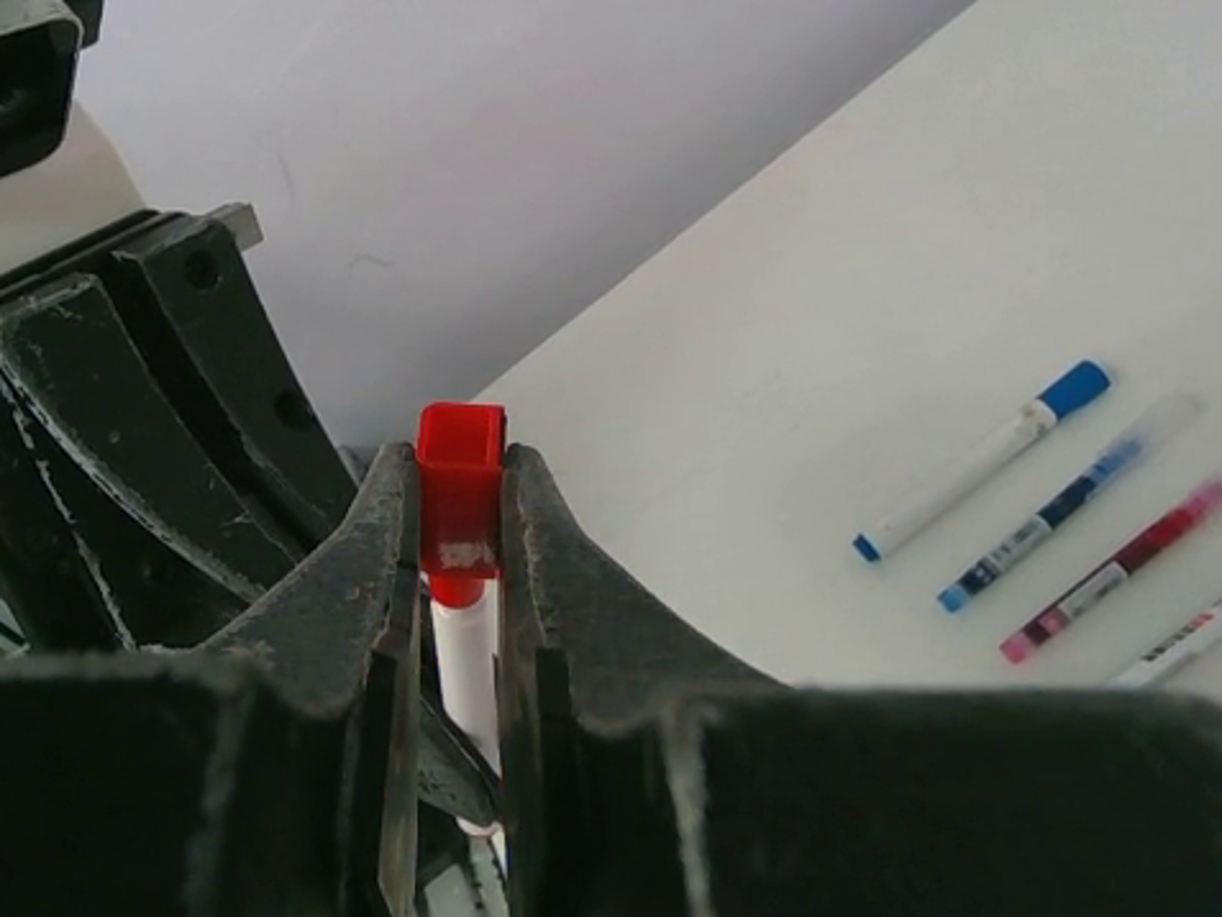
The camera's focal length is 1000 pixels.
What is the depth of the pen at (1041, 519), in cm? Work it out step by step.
True span ≈ 14.9 cm
Edge pixels: (941, 603), (1190, 397)
Apparent span = √((1190 − 941)² + (603 − 397)²) = 323 px
Distance from the camera = focal length × true span ÷ apparent span = 1000 × 14.9 ÷ 323 = 46.1 cm
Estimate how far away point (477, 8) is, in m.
0.747
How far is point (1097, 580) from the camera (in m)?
0.410
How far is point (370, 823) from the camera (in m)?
0.065
